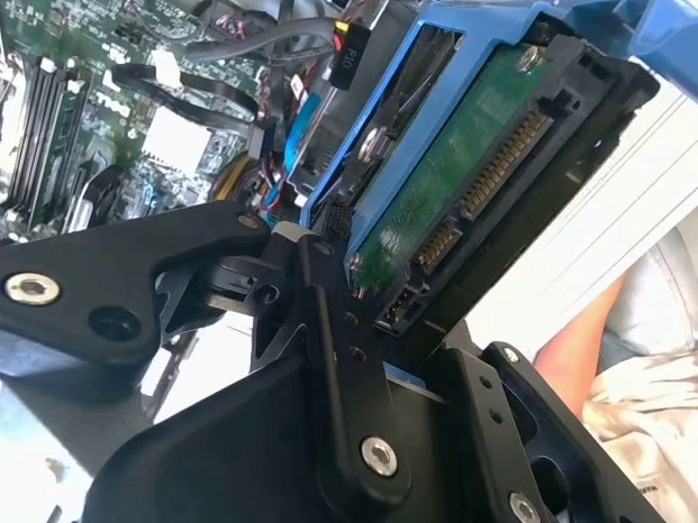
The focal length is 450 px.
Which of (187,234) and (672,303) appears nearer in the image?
(187,234)

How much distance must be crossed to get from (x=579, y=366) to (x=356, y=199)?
0.625 meters

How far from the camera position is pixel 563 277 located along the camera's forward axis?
469 mm

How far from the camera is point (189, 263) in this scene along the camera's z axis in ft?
0.303

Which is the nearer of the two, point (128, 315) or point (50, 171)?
point (128, 315)

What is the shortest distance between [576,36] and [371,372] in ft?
0.257

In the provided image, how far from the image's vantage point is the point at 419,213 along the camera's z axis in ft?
0.353

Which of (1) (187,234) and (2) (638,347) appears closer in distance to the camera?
(1) (187,234)

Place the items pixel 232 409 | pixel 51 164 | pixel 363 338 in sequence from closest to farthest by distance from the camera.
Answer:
pixel 232 409 → pixel 363 338 → pixel 51 164

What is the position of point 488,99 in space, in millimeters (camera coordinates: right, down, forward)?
(31, -36, 99)

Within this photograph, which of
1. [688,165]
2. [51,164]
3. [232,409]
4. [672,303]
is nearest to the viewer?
[232,409]

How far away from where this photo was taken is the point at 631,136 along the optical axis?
0.391 meters

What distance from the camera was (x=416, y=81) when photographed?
0.464 feet

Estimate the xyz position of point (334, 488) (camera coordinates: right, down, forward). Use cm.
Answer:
(-0.2, 3.1, 6.1)

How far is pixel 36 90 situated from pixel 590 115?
39.6 cm

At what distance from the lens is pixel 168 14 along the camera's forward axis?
0.320 metres

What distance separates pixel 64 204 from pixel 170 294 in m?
0.360

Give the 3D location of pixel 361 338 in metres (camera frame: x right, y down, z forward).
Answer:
(0.002, 0.015, 0.088)

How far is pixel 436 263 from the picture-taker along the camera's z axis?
0.332ft

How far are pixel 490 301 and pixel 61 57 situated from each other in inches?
17.59

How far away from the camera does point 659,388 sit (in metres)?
0.697

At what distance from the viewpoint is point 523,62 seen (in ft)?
0.302

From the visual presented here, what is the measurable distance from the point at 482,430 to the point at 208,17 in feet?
1.128
